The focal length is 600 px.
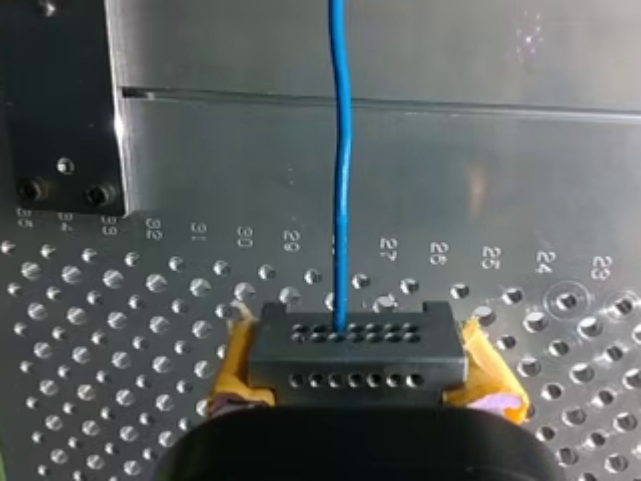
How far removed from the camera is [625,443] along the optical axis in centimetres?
24.1

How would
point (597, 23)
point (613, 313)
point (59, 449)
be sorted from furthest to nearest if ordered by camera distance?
point (59, 449) → point (613, 313) → point (597, 23)

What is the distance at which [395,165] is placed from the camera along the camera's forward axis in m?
0.228

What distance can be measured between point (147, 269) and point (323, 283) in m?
0.078

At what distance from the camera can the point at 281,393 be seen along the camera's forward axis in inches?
4.53

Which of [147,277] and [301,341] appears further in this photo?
[147,277]

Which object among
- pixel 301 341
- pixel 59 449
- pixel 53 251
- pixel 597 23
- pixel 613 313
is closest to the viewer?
pixel 301 341

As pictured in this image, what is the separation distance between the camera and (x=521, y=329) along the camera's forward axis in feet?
0.774

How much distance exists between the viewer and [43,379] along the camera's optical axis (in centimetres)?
29.6

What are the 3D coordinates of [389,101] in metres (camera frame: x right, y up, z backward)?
(0.025, 0.051, -0.221)

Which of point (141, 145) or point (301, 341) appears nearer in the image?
point (301, 341)

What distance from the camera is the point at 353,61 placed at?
220 millimetres

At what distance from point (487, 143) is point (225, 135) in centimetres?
10.0

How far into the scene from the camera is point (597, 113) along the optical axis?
0.207 meters

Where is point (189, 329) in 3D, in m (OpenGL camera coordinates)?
(-0.058, -0.040, -0.270)

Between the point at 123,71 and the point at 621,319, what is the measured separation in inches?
8.44

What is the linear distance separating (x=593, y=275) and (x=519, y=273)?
2.7cm

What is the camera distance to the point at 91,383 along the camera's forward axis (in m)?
0.290

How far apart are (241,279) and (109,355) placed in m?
0.079

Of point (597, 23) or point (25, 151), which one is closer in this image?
point (597, 23)

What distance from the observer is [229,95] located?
9.21 inches

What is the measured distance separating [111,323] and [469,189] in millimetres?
170

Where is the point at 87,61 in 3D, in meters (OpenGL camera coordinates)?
(-0.089, 0.068, -0.237)
